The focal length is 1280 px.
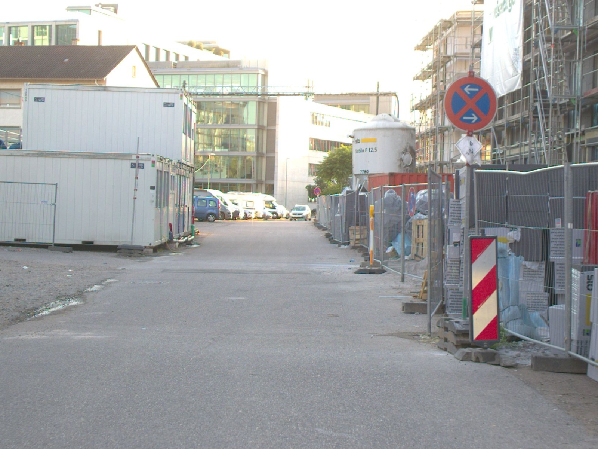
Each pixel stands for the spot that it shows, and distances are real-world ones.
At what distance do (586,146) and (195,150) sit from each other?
15.6m

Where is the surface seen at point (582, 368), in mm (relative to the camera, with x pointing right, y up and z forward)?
(2686, -1353, 12186)

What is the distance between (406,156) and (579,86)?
13.1 metres

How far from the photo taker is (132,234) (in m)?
38.9

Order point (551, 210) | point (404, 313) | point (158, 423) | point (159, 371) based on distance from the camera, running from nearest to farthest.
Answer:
point (158, 423) < point (159, 371) < point (551, 210) < point (404, 313)

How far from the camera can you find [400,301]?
21085 mm

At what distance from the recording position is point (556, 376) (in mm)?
12177

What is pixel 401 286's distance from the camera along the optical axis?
25237mm

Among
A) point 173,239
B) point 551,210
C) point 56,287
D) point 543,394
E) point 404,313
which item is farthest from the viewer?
point 173,239

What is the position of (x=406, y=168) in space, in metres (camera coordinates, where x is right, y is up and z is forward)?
(4.22, 2.20, 50.59)

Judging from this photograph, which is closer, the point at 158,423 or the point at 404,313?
the point at 158,423

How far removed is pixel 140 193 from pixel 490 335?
88.9 feet

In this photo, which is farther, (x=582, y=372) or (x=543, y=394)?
(x=582, y=372)

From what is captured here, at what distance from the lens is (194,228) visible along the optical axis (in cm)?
5092

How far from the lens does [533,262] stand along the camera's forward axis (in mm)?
16301

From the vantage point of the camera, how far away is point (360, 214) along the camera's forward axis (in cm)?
4953

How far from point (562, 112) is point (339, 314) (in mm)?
23386

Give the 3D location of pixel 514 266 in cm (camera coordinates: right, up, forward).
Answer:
(247, -48, 1476)

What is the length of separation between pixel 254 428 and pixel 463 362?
4.58 m

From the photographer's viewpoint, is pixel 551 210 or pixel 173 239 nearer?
pixel 551 210

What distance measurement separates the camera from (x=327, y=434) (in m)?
8.79

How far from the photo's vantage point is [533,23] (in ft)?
153

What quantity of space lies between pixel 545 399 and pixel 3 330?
7.61 meters
